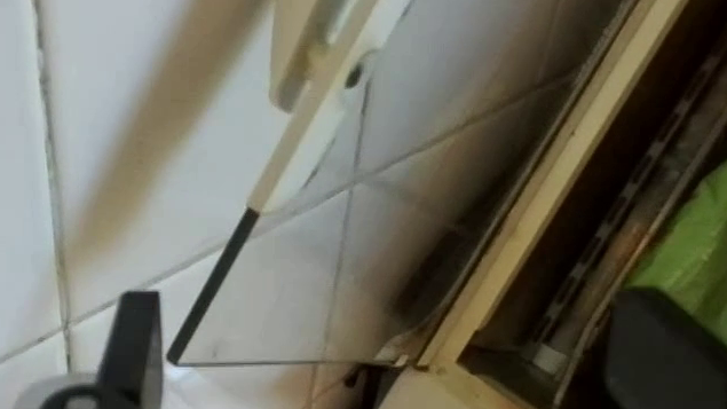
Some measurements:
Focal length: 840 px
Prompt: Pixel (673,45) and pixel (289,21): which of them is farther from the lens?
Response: Pixel (673,45).

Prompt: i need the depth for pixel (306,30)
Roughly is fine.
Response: Around 0.19 meters.

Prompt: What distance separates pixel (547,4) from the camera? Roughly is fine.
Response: Looks like 0.33 meters.

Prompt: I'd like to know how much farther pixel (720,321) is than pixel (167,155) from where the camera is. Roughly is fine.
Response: Just about 0.16 meters.

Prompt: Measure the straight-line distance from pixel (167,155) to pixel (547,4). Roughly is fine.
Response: Around 0.18 meters.

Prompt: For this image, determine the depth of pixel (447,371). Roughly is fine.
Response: Looks like 0.34 meters.

